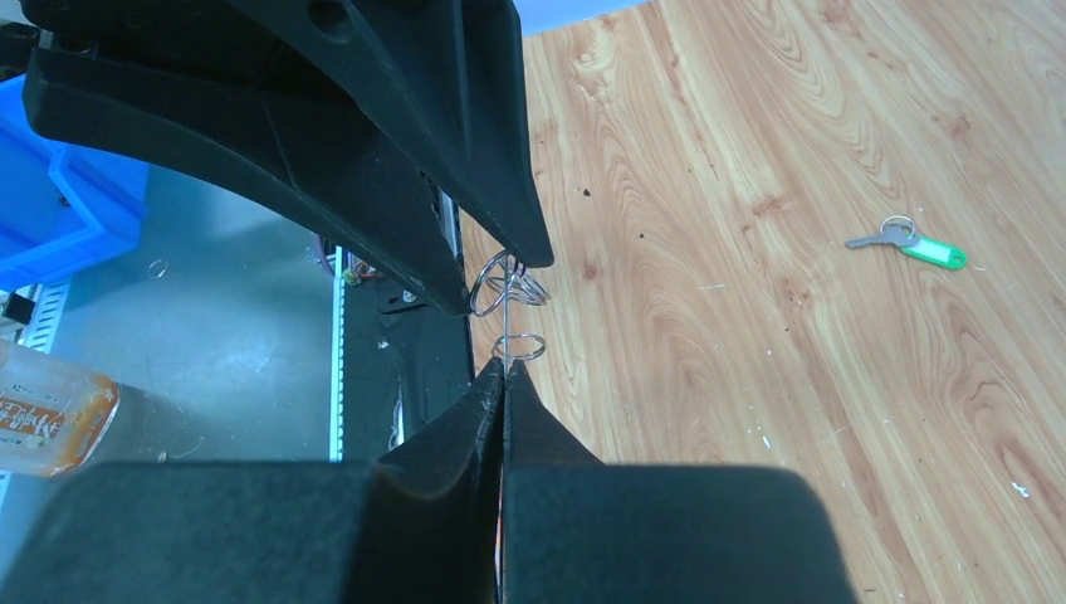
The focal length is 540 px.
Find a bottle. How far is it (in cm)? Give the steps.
Position in the image: (57, 397)
Edges: (59, 360), (59, 473)
Apparent size = 473 − 360 = 113 px
Real size ≈ 10.4 cm
Distance from the camera = focal length × real size ÷ apparent size = 540 × 10.4 ÷ 113 = 49.7 cm
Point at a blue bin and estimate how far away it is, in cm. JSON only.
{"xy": [72, 188], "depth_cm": 54.6}
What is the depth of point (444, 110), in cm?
13.4
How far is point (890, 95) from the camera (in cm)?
50.6
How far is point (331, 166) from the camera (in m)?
0.156
